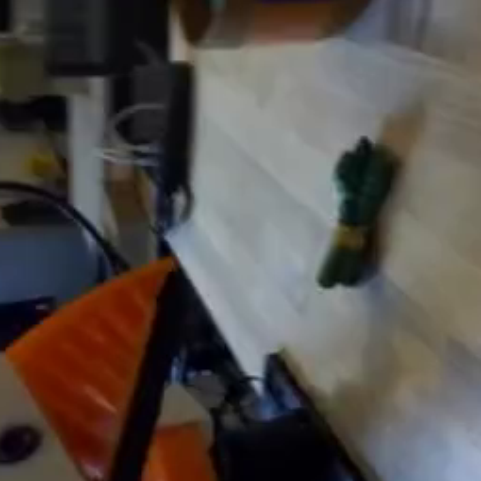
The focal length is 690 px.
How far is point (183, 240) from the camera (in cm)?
88.8
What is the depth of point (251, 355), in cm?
69.1
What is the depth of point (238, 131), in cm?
68.5
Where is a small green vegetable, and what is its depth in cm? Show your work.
Pixel: (359, 215)
Endpoints: (339, 285), (373, 142)
Size in pixels = sqrt((373 - 339)**2 + (285 - 142)**2) = 147 px
Physical size ~ 9.7 cm
Depth = focal length * physical size / size in pixels = 690 * 9.7 / 147 = 45.5 cm
